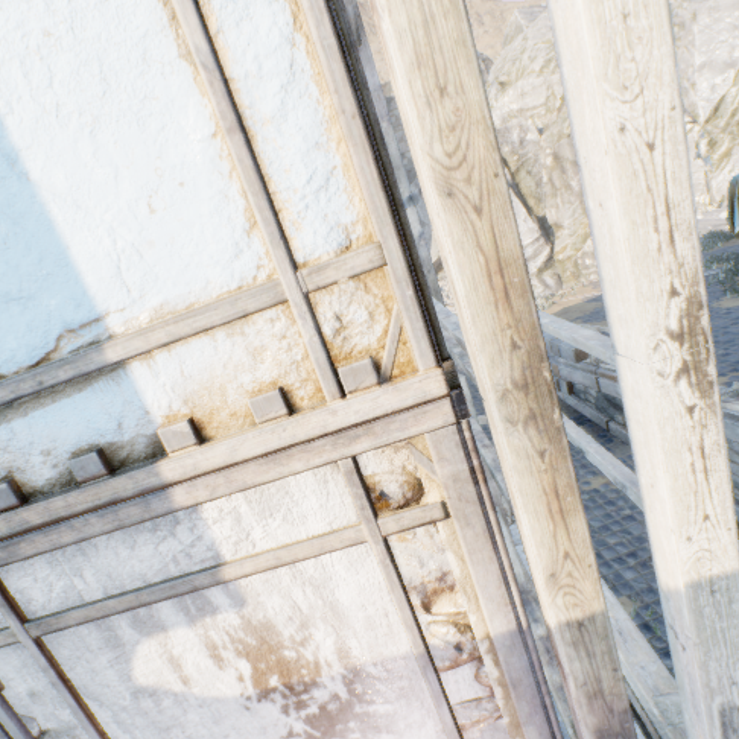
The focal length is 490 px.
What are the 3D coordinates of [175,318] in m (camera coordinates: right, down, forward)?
(-0.82, -0.21, 2.04)

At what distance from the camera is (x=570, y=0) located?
173 cm

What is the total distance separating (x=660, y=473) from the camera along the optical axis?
210cm

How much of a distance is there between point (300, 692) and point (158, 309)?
220 cm

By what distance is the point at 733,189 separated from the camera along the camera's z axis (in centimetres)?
1256

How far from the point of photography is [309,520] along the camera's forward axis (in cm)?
232

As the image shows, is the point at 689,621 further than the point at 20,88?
Yes

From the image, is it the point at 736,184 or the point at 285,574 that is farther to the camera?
the point at 736,184

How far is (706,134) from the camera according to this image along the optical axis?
27.2m

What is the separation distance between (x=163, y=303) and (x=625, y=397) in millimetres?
2059

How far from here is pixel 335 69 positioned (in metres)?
1.83

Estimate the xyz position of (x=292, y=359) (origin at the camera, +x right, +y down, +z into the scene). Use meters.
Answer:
(-0.34, -0.04, 2.12)

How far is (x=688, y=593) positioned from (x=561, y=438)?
1.02m

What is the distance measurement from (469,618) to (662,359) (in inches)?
60.6

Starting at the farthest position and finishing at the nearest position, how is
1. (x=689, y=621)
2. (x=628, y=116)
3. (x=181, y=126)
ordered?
(x=689, y=621) → (x=181, y=126) → (x=628, y=116)

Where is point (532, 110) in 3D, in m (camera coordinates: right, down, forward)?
(11.17, -17.70, 35.58)

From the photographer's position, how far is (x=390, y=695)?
2.60m

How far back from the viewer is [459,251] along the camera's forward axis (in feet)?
6.02

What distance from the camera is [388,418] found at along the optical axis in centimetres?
215

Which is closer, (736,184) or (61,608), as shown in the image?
(61,608)

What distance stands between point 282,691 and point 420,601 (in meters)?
0.98

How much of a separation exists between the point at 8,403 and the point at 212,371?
940mm

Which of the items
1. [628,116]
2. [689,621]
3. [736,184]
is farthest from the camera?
[736,184]
